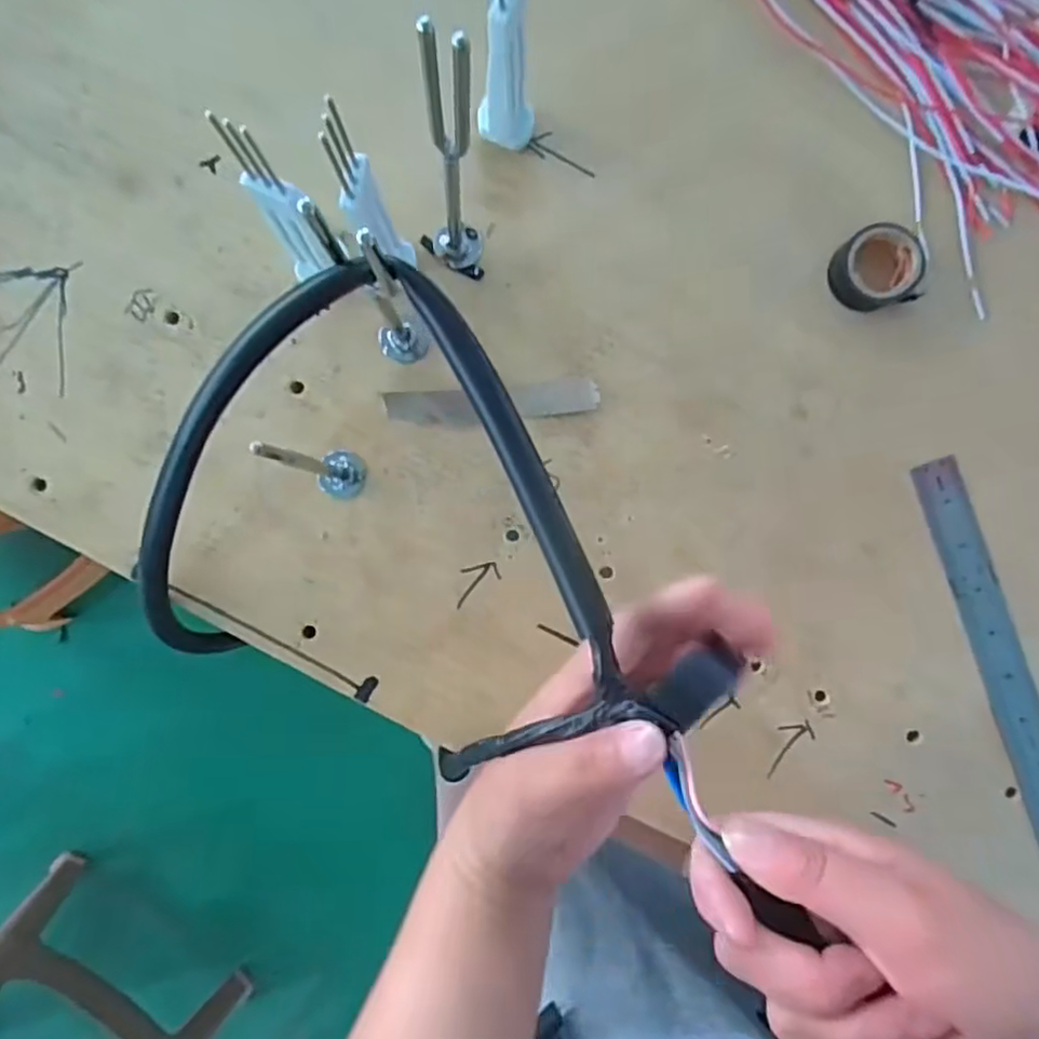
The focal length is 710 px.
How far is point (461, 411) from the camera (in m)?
0.375
